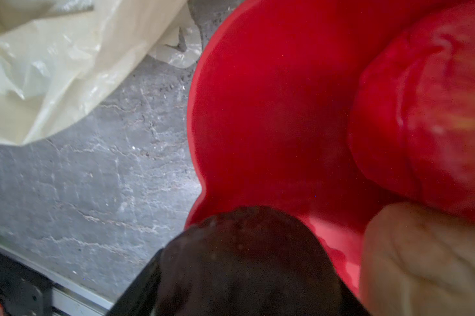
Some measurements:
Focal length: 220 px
Query: how far is the hand from the red apple at 465,109 at the finger tips
Tell me briefly.
Result: 9.0 centimetres from the fingertips.
